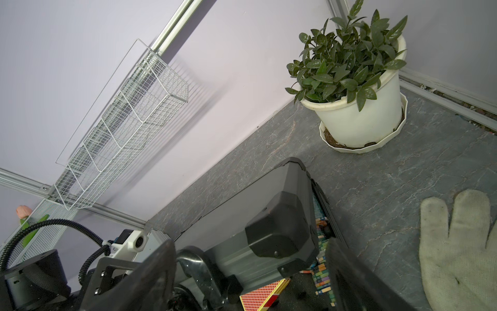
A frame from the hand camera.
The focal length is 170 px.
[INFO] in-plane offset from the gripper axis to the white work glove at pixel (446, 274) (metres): right: 0.228, down: 0.123
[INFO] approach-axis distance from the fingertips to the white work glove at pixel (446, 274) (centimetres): 6.1
